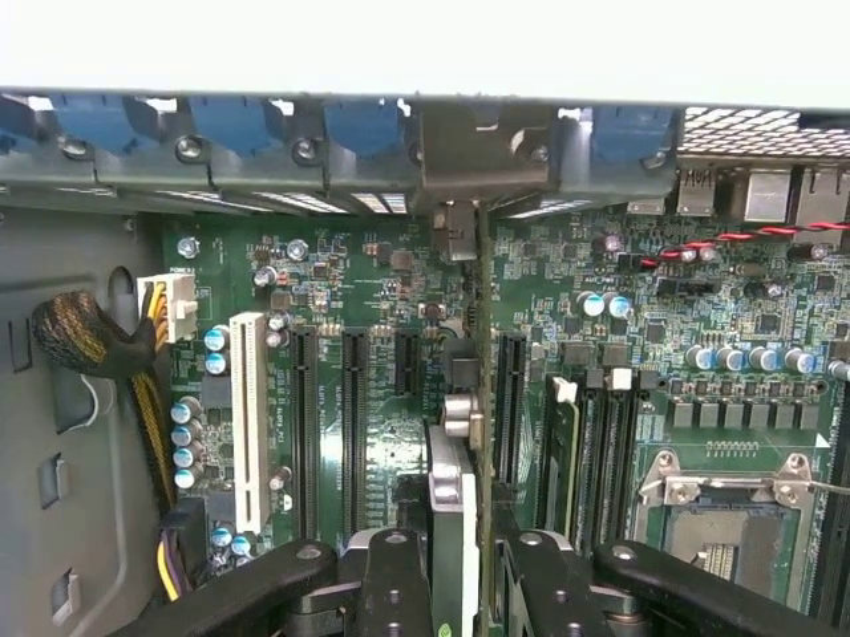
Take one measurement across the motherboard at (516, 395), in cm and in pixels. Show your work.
Physical size ≈ 27.4 cm
Edges: (171, 372), (837, 417)
Apparent size = √((837 − 171)² + (417 − 372)²) = 668 px
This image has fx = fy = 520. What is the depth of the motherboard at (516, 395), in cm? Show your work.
Depth = focal length × physical size / apparent size = 520 × 27.4 / 668 = 21.3 cm
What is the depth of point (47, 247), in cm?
14.9
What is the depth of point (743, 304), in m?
0.208
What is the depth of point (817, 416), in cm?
21.1
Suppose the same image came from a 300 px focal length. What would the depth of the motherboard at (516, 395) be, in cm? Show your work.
Depth = focal length × physical size / apparent size = 300 × 27.4 / 668 = 12.3 cm
